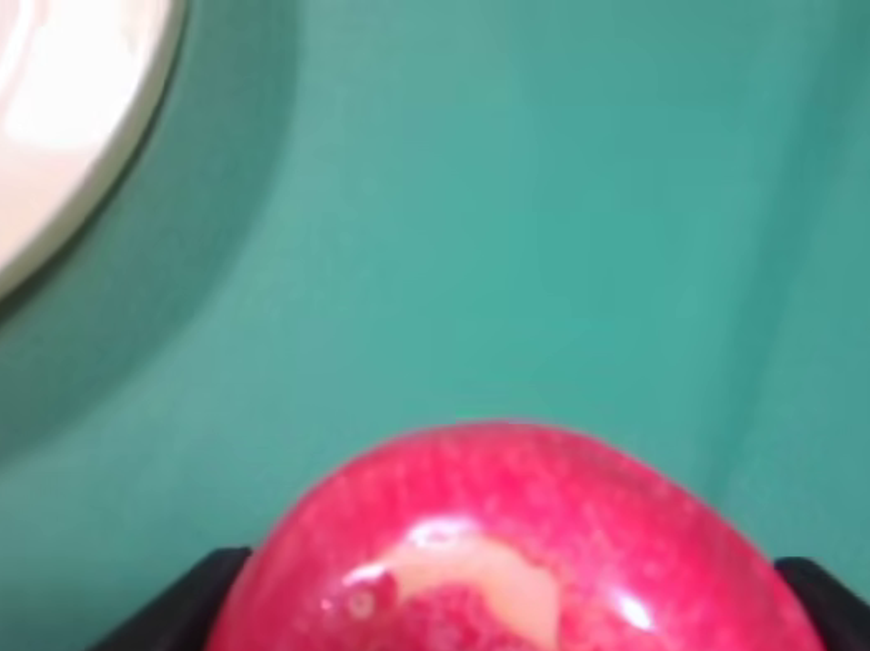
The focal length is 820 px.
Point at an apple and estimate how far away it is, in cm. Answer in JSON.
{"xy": [519, 623], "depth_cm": 7.9}
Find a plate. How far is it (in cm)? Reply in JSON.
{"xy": [47, 125], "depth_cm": 16.3}
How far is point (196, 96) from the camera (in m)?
0.17
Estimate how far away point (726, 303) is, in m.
0.16
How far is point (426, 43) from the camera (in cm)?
17.2
